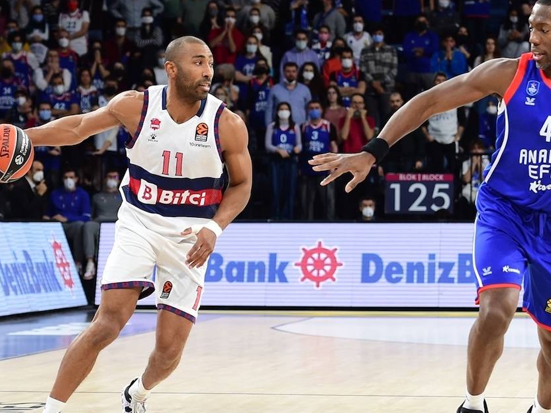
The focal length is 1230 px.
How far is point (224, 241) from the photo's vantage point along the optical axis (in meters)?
17.7

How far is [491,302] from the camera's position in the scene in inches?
239

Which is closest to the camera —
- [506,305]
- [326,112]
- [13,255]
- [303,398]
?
[506,305]

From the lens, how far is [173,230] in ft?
21.9

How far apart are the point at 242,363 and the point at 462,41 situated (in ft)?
34.5

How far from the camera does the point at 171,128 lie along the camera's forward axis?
6.72 m

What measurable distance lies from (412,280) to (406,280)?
83 mm

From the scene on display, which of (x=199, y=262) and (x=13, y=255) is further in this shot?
(x=13, y=255)

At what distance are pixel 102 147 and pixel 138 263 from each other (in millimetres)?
13263

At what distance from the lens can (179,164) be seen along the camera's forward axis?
6.72 metres

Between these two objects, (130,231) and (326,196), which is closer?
(130,231)

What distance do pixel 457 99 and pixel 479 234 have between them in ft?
2.29

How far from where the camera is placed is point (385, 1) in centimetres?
2249

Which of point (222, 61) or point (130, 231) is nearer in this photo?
point (130, 231)

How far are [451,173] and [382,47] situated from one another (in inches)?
122

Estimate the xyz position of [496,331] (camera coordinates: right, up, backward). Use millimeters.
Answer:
(1089, -619, -6088)

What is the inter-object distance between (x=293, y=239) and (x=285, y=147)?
2.01m

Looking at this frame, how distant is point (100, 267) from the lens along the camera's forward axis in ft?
58.9

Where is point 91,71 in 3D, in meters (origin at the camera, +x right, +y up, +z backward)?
(-3.17, 2.32, -21.23)

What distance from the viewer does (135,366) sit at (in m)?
10.9

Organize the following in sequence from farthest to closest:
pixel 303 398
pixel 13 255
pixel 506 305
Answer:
pixel 13 255 → pixel 303 398 → pixel 506 305

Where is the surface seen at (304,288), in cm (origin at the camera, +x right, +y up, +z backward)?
(42, -117, -1749)

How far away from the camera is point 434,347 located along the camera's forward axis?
1272 cm
